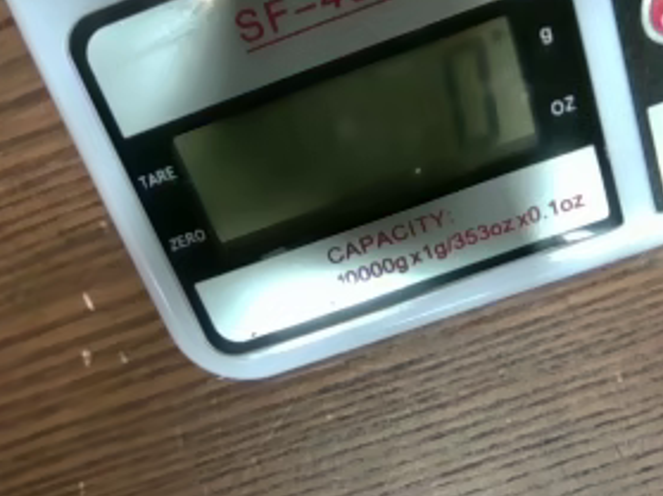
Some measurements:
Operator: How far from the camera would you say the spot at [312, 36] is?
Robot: Along the camera's viewing axis, the spot at [312, 36] is 4.3 in out.
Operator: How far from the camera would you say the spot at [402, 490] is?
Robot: Along the camera's viewing axis, the spot at [402, 490] is 5.9 in out.
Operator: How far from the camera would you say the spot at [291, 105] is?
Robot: Along the camera's viewing axis, the spot at [291, 105] is 4.4 in out.
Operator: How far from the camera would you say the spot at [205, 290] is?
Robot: Along the camera's viewing axis, the spot at [205, 290] is 4.8 in out.
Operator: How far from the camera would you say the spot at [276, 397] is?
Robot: Along the camera's viewing axis, the spot at [276, 397] is 5.7 in out.
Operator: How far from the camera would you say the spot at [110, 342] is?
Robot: Along the camera's viewing axis, the spot at [110, 342] is 5.6 in out.
